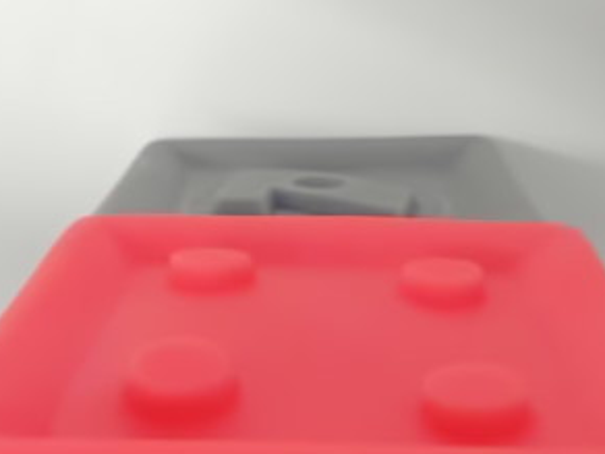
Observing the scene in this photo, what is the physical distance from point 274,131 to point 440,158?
0.086 ft

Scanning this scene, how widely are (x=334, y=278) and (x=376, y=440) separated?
0.03 meters

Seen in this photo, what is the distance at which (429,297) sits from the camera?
0.09m

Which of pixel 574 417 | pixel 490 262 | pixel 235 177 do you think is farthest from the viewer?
pixel 235 177

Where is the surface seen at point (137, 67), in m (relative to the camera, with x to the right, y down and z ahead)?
(-0.025, -0.025, 0.163)

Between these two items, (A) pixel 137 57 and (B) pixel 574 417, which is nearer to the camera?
(B) pixel 574 417

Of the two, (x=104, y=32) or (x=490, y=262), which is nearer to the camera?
(x=490, y=262)

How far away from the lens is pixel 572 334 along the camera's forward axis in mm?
84

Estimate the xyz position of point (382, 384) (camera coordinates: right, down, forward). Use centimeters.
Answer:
(0.6, 1.1, 7.5)

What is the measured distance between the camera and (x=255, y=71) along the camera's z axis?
163 mm

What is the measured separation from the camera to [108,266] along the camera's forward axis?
0.09 meters

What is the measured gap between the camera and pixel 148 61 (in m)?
0.16

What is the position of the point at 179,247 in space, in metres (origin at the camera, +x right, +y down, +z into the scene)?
(-0.011, 0.002, 0.097)

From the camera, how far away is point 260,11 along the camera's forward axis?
0.526ft

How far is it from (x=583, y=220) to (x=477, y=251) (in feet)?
0.24

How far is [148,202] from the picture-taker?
13.1cm

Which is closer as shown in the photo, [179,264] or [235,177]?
[179,264]

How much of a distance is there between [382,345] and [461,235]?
23 millimetres

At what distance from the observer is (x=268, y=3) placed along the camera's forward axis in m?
0.16

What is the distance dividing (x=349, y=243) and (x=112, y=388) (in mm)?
31

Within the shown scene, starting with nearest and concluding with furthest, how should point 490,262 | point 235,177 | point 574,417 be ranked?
point 574,417, point 490,262, point 235,177

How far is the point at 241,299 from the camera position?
0.09 metres
